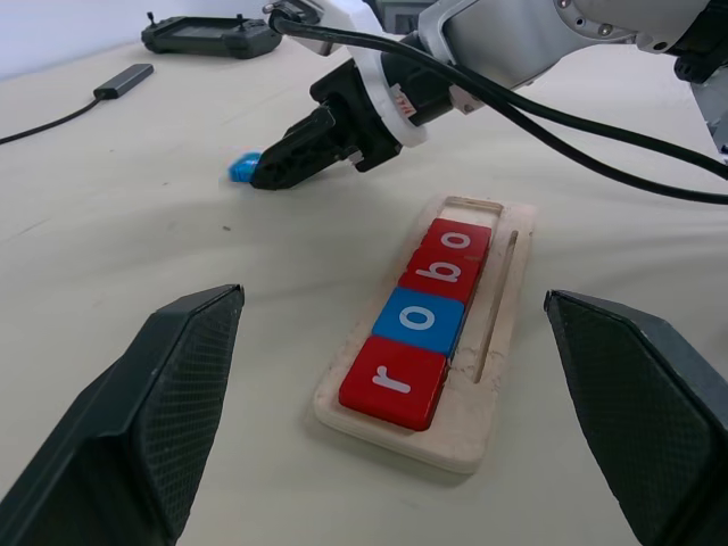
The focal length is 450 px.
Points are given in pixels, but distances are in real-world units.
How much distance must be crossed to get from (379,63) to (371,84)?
0.011 metres

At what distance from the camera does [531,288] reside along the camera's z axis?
0.225 metres

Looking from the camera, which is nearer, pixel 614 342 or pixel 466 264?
pixel 614 342

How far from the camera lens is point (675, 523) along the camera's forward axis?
64 mm

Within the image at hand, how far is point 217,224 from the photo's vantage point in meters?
0.276

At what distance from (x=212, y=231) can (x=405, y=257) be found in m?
0.121

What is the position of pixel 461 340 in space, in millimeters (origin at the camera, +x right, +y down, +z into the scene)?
(41, 26, 184)

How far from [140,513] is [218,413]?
1.03 inches

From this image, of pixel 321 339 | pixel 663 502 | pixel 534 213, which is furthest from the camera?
pixel 534 213

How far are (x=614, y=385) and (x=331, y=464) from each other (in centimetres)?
10.7

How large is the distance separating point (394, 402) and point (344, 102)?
174 millimetres

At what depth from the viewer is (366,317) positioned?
199mm

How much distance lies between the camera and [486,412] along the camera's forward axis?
158 millimetres

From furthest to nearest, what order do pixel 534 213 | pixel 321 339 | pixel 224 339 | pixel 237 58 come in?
pixel 237 58, pixel 534 213, pixel 321 339, pixel 224 339

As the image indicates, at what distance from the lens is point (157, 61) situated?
1.974ft

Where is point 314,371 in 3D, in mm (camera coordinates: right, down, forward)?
(-20, 39, 189)

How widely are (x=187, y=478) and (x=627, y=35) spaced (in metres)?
0.247

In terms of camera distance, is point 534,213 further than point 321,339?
Yes

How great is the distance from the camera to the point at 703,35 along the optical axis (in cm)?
19.6

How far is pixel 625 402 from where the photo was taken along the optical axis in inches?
2.88

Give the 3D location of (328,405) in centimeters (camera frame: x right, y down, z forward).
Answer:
(-1.3, 4.6, 16.1)

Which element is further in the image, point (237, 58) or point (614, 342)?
point (237, 58)

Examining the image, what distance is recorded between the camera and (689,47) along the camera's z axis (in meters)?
0.201
